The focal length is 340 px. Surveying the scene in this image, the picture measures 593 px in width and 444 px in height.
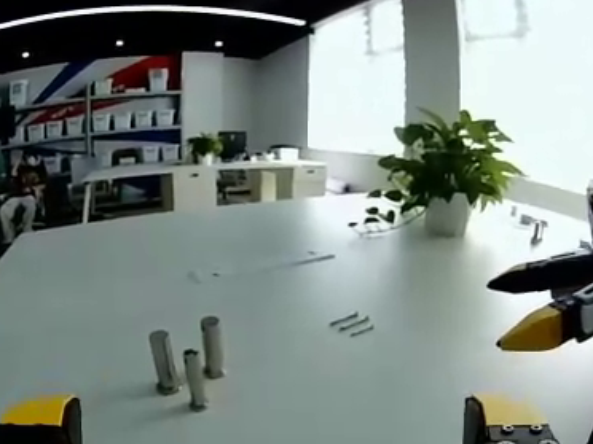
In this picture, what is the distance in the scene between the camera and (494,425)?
75 millimetres

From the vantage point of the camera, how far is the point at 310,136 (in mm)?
4681

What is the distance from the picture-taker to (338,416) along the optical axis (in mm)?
273

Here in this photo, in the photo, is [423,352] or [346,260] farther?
[346,260]

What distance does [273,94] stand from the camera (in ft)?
17.52

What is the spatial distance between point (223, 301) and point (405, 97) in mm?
3113

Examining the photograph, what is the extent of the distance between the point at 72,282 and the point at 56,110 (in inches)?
200.04

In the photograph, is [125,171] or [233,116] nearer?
[125,171]

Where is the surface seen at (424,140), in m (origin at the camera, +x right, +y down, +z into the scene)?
(0.370, -0.237, 0.906)

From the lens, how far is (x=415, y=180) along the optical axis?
0.88m

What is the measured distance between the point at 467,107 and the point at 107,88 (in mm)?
4723

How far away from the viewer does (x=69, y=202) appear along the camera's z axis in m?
3.55

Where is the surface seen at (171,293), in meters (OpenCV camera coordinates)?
(-0.198, 0.112, 0.502)

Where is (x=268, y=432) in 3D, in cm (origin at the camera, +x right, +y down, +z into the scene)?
(-2.1, 18.0, 25.0)

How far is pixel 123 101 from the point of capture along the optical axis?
4.44 metres

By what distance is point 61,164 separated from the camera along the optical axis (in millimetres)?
4038

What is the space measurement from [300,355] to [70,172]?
474.3 centimetres

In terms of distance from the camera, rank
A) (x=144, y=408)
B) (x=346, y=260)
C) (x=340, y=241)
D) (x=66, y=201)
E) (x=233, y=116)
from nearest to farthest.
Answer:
(x=144, y=408) < (x=346, y=260) < (x=340, y=241) < (x=66, y=201) < (x=233, y=116)

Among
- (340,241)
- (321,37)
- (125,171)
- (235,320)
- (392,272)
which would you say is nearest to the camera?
(235,320)

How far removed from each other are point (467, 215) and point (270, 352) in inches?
29.41

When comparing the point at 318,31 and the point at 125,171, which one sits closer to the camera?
the point at 125,171

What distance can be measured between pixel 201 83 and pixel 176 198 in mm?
3165

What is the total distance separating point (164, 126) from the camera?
4817 millimetres
